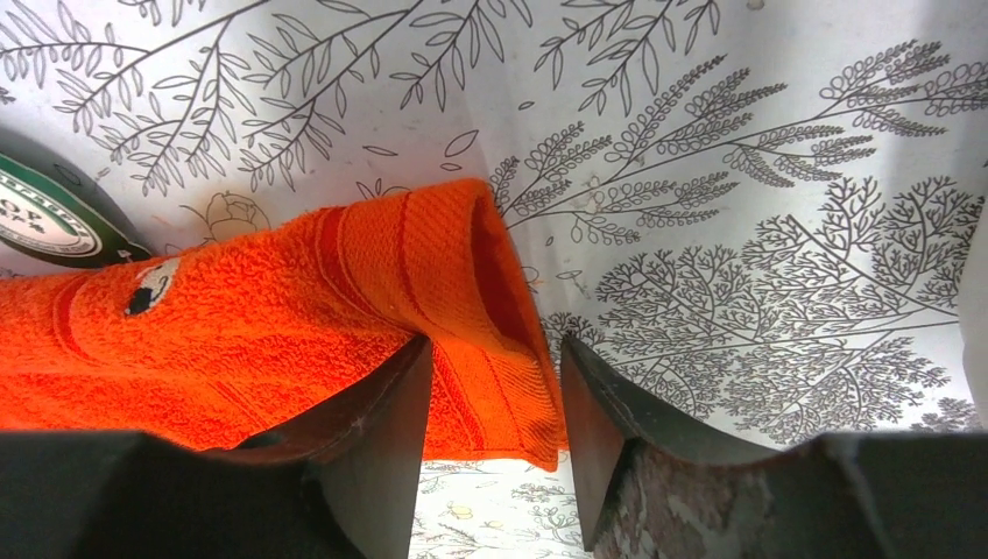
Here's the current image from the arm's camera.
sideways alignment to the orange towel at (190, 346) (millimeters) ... left: 82
